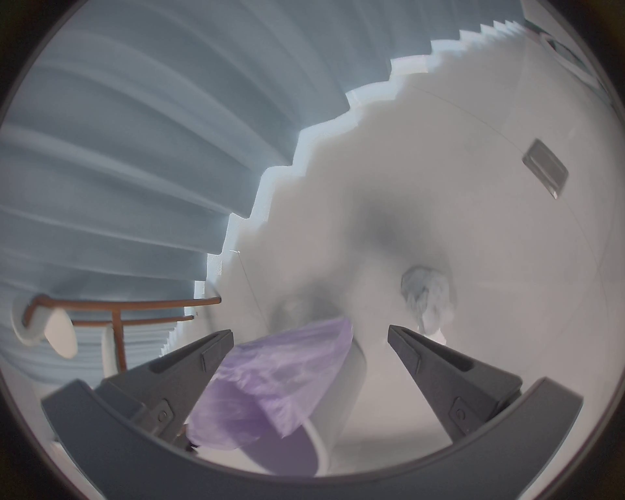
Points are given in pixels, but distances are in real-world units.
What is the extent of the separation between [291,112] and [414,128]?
0.328 metres

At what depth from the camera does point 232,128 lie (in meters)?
0.328

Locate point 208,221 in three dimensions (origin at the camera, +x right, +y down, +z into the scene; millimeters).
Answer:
(-359, -103, 527)

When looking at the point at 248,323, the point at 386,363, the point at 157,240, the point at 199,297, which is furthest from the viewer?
the point at 199,297

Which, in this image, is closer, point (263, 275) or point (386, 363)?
point (386, 363)

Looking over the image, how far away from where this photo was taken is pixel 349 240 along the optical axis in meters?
0.374

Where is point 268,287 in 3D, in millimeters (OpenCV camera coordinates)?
(-127, 108, 485)

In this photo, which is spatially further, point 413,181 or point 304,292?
point 304,292

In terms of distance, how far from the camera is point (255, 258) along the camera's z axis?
536 millimetres

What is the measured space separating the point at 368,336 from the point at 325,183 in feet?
1.262

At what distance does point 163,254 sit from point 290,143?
58.3 cm

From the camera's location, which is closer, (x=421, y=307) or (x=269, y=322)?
(x=421, y=307)

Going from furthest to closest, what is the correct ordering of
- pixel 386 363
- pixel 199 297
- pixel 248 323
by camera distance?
pixel 199 297 → pixel 248 323 → pixel 386 363

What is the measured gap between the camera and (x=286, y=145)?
421mm

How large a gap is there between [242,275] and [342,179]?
447 millimetres

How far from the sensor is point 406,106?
0.329 m

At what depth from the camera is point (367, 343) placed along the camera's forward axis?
0.318 meters

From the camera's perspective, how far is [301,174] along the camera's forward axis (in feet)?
1.588

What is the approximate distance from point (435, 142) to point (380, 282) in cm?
34.4

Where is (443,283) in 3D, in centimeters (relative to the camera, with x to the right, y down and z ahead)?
(22.5, 5.5, 24.0)

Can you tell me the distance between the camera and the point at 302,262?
0.433 m

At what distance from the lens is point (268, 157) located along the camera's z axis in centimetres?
44.4

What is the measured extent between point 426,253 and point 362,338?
0.217 meters
